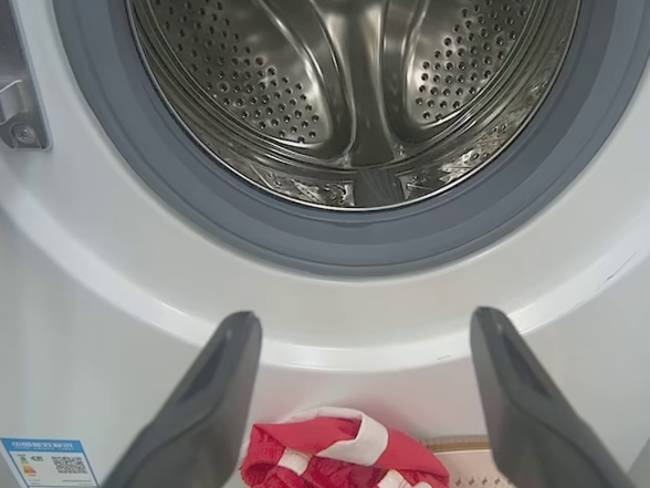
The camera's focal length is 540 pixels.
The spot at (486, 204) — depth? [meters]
about 0.361 meters

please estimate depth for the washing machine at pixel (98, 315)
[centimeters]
about 38.2 centimeters

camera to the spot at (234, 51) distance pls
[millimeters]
about 596 millimeters

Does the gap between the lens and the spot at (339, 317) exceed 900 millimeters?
no

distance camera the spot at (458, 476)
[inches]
about 18.5 inches

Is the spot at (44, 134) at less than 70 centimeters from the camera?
yes

